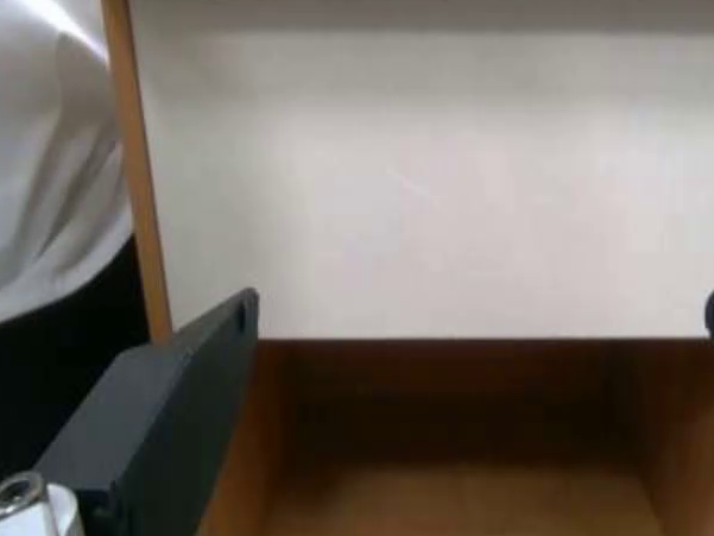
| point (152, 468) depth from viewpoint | 4 inches |
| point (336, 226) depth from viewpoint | 13 inches |
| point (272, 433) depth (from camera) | 23 inches |
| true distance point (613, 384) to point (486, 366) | 6 inches |
